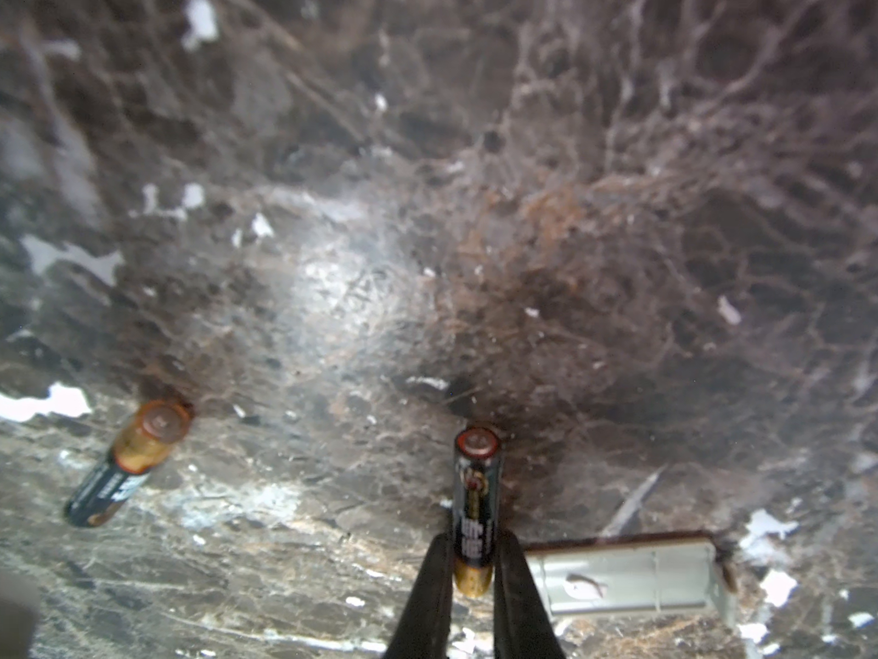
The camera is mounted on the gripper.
> how far should the hand go to the side and up or down to be in front of the grey-white battery cover @ (x=626, y=575)
A: right by 4.3 cm, then down by 0.9 cm
B: left by 4.3 cm, then down by 0.9 cm
A: right by 4.3 cm, then down by 0.9 cm
